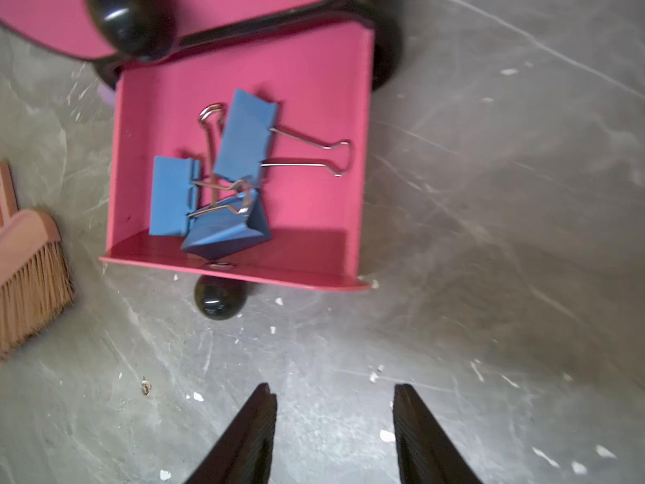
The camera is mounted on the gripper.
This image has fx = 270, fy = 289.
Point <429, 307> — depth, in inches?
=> 5.9 inches
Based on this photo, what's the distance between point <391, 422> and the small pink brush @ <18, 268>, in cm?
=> 35.5 centimeters
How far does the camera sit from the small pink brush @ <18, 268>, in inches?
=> 10.5 inches
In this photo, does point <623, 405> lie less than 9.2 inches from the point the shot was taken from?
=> yes
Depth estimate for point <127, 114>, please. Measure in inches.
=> 7.4 inches
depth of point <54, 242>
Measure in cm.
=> 25.9 centimeters
